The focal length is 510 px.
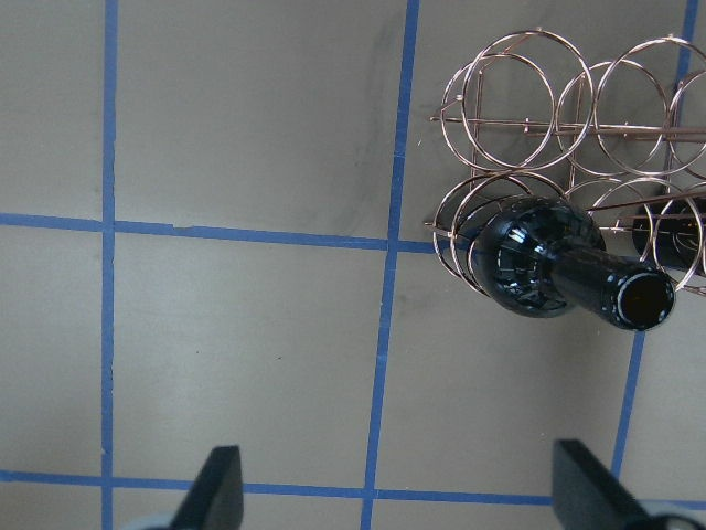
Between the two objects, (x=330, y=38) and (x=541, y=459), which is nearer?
(x=330, y=38)

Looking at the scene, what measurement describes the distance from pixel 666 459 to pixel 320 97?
0.474 m

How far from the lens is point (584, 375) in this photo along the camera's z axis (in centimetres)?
47.7

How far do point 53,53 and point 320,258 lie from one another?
0.274 meters

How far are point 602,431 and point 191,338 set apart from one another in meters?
0.395

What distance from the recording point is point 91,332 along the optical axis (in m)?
0.450

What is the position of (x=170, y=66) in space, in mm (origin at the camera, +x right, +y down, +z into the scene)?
(-155, -160, 417)

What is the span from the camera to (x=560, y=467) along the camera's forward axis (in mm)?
139

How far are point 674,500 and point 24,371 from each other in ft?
2.064

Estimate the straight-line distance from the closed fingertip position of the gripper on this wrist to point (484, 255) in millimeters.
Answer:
164

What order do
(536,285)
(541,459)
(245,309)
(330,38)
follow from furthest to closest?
(541,459)
(245,309)
(330,38)
(536,285)

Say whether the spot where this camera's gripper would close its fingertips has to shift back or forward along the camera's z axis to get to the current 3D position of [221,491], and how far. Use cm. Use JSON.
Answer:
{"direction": "back", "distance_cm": 3.7}

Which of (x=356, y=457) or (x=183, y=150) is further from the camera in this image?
(x=356, y=457)

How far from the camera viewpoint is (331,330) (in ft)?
1.507

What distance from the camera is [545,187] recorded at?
0.446 m

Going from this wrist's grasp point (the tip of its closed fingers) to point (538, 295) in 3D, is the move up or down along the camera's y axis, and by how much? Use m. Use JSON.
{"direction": "up", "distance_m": 0.042}

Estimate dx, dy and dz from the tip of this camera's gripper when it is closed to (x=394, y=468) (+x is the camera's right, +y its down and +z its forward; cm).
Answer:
(2.2, 13.6, 32.4)

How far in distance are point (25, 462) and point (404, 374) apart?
35.8cm

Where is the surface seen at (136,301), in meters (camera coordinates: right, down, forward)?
(-0.196, 0.035, 0.447)

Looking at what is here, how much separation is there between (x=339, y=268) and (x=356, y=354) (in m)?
0.081

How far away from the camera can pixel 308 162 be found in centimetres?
43.5

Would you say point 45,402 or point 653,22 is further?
point 45,402

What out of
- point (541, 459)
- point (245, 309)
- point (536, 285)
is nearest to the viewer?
point (536, 285)

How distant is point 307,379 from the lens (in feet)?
1.527

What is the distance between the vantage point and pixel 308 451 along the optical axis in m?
0.477

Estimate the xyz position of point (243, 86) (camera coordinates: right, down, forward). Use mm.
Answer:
(-96, -145, 422)

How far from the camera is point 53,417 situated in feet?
1.511
